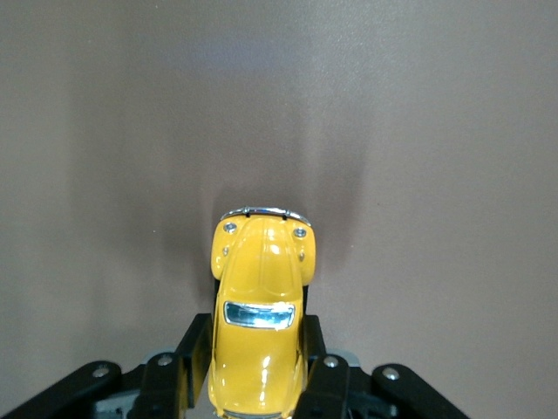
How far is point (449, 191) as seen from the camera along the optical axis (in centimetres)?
16.8

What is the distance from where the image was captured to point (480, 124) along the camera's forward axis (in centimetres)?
16.3

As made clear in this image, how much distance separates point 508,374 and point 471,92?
155 mm

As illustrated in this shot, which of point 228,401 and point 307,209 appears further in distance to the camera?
point 307,209

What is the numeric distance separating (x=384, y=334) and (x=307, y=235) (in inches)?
3.00

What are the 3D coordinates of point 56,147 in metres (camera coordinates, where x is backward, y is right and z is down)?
(-0.157, -0.106, -0.030)

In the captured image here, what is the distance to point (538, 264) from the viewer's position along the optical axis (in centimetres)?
17.7

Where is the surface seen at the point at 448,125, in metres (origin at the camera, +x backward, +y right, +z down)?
(-0.163, 0.081, -0.042)

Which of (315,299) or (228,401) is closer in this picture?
(228,401)

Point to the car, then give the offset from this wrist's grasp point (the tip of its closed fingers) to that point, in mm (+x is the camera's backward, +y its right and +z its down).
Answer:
(259, 298), offset (23, 2, -23)

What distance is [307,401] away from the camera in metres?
0.09

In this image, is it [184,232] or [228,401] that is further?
[184,232]

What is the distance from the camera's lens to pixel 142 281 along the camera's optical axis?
0.556 feet

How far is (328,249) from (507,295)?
0.10m

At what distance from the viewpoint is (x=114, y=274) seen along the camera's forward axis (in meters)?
0.17

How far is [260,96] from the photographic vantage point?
6.19 inches

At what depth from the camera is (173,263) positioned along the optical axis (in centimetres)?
16.9

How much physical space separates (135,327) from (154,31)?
144 millimetres
